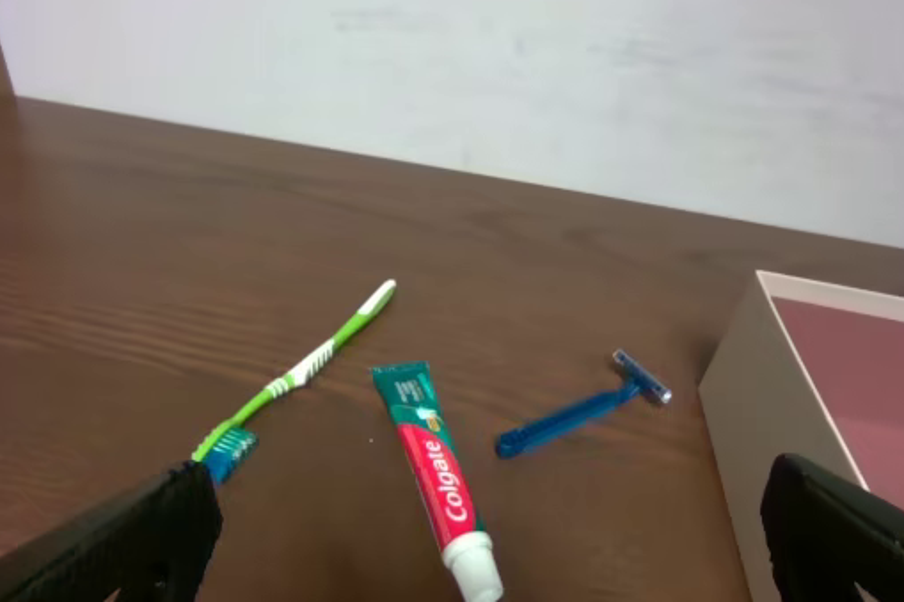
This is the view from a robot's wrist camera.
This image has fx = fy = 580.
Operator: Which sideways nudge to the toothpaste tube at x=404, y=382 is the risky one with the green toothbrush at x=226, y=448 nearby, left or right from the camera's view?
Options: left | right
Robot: left
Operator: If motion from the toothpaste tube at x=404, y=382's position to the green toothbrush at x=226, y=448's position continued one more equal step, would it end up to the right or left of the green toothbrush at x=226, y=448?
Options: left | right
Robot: left
